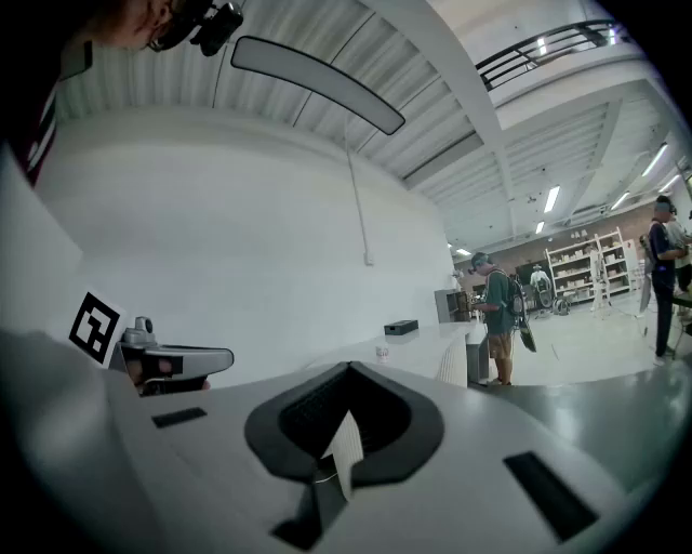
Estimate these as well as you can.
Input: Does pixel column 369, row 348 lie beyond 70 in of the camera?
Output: No
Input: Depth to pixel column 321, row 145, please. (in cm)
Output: 122.0 cm from the camera.
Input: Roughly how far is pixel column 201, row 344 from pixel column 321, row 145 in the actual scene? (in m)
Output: That's roughly 1.691 m.
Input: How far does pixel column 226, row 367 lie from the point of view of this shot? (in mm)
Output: It's roughly 138 mm from the lens.
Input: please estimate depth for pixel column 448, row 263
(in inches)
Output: About 84.9 in from the camera.
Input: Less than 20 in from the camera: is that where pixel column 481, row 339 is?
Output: No
